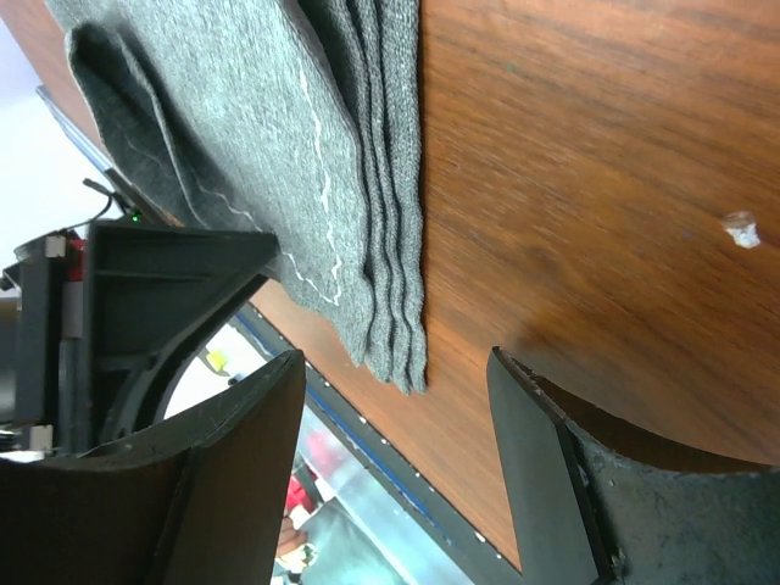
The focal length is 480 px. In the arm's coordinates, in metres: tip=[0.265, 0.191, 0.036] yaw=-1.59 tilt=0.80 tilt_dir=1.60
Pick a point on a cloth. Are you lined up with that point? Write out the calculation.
Cloth: at (252, 115)
Spot straight below the gripper: (455, 307)
Error right in the picture ≈ -0.093 m
Error up in the picture ≈ 0.034 m
Picture right, in the arm's axes = (cos(yaw), sin(yaw)) = (cos(-1.59), sin(-1.59)) = (-0.019, -1.000)
Picture up, in the arm's axes = (-sin(yaw), cos(yaw)) = (1.000, -0.019)
Move = error right * picture right + error up * picture up = -0.093 * (-0.019, -1.000) + 0.034 * (1.000, -0.019) = (0.036, 0.092) m
Goal = tip + move = (0.265, 0.191) + (0.036, 0.092) = (0.301, 0.283) m
Length of the move = sqrt(0.036^2 + 0.092^2) = 0.099 m
Lined up (within 0.02 m)? 0.099 >= 0.02, so no
